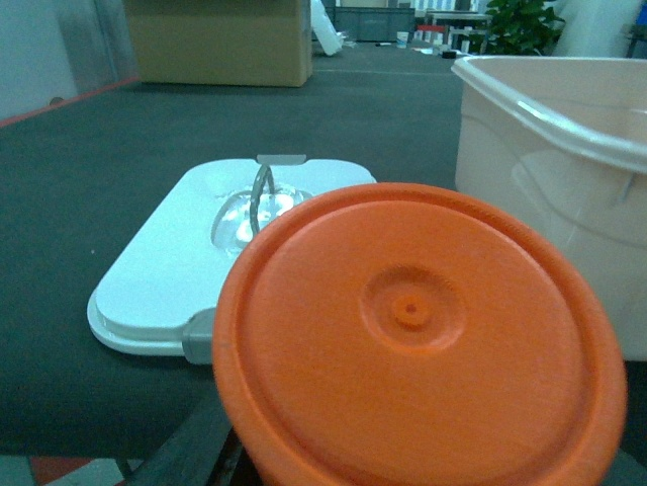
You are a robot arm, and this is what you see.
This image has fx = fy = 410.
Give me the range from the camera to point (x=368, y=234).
about 6.8 centimeters
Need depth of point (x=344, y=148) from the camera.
about 66.9 centimeters
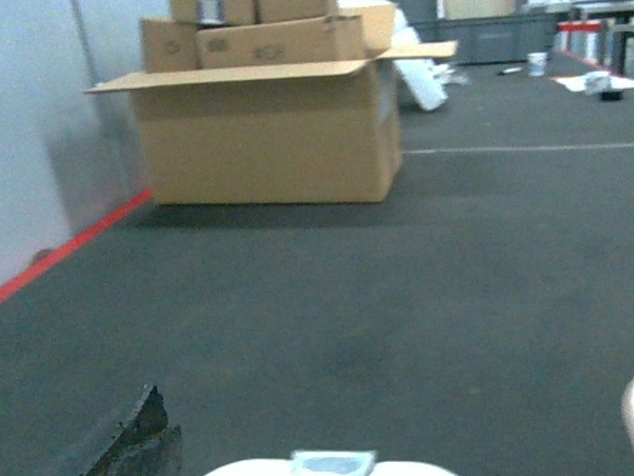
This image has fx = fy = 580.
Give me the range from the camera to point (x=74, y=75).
about 113.3 centimeters
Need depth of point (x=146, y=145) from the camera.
about 112.7 centimeters
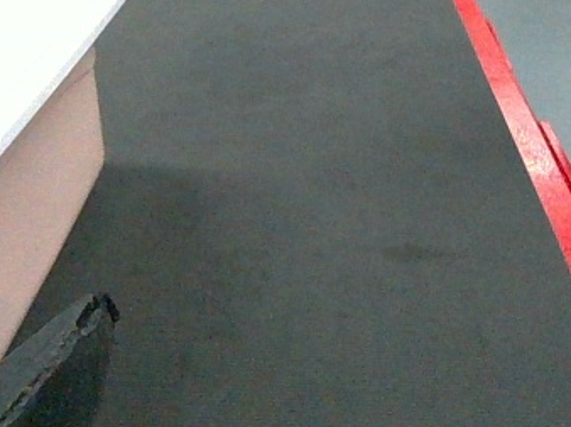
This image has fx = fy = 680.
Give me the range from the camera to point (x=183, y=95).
about 65.7 centimeters
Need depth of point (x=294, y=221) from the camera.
about 48.0 centimeters
